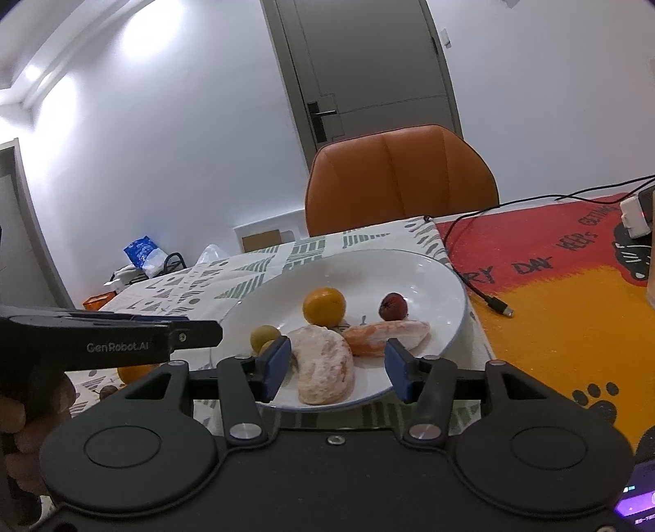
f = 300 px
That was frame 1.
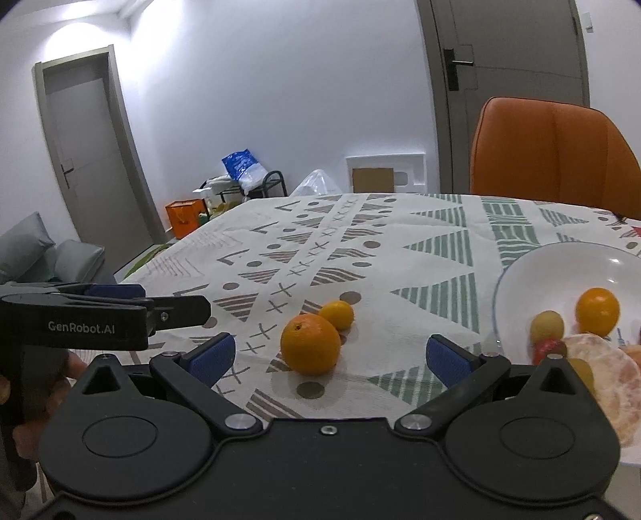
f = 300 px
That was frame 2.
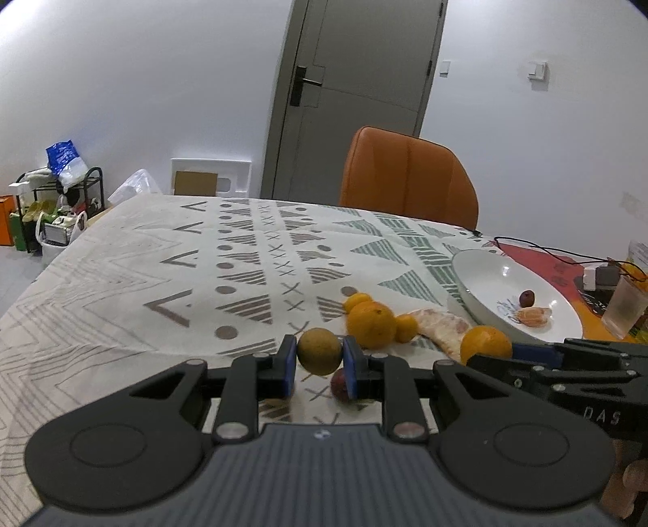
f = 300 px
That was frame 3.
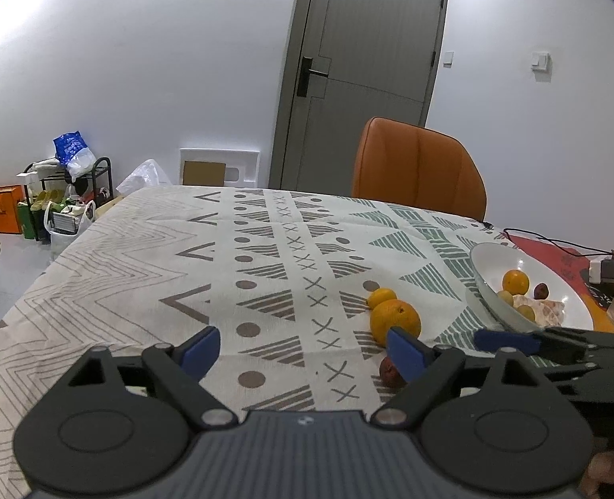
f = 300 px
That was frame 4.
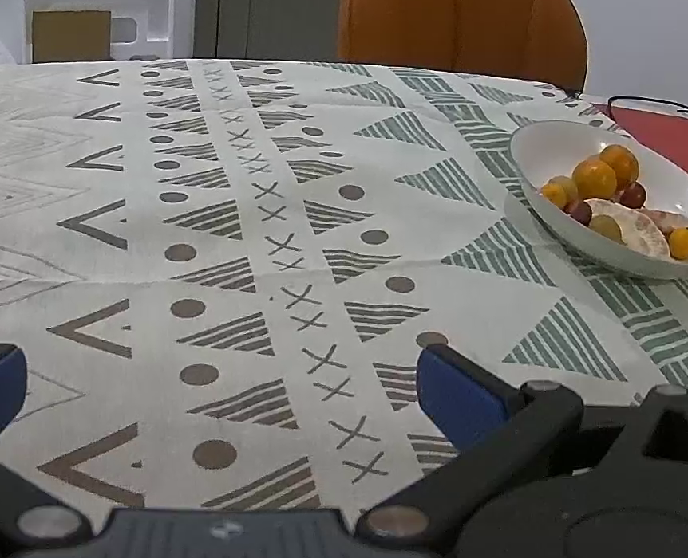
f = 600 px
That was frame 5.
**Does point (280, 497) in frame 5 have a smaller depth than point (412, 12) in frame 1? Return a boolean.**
True

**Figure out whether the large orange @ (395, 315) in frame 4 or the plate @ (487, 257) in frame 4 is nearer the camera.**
large orange

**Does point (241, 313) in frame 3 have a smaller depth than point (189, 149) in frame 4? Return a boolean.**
True

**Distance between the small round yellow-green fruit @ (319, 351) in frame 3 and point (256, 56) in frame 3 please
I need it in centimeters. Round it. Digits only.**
167

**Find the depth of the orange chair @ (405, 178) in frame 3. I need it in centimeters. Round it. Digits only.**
83

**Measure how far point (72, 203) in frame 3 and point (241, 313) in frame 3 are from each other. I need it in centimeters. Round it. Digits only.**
179

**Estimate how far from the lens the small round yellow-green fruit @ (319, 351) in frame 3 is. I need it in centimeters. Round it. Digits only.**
13

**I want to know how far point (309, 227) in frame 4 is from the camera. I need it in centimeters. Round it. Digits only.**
39

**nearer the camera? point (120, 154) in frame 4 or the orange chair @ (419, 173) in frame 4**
orange chair @ (419, 173) in frame 4

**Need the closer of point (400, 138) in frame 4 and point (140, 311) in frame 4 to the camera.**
point (140, 311) in frame 4

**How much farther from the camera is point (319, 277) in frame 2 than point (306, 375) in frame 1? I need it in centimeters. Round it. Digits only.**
8

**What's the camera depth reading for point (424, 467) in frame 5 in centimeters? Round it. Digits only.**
26

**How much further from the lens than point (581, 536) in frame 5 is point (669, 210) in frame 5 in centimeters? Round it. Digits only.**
41

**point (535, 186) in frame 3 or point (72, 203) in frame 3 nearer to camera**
point (535, 186) in frame 3

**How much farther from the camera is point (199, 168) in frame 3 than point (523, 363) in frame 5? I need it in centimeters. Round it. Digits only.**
118

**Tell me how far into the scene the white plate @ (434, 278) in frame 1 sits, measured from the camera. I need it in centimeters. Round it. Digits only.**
25

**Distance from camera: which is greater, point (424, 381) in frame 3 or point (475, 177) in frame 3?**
point (475, 177) in frame 3

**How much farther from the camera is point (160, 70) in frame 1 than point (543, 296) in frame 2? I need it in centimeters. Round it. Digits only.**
120

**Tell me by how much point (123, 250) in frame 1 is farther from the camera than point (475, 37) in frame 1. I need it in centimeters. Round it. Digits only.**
103

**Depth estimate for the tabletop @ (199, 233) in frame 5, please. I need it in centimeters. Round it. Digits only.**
36

